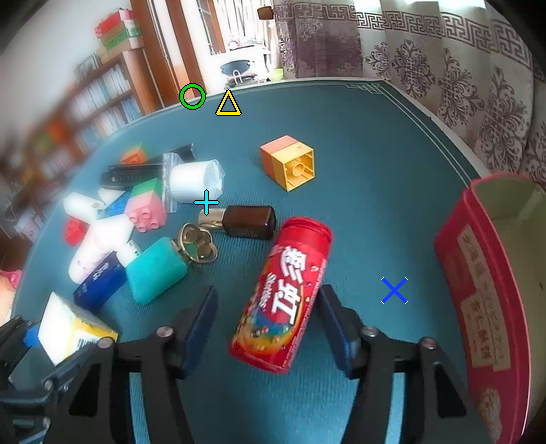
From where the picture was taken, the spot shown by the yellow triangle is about 384 mm away.
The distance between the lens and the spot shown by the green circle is 1325 mm.
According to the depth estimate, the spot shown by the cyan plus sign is 184 mm from the camera.
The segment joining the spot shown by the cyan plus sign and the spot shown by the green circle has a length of 1562 mm.
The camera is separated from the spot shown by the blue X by 119 mm.
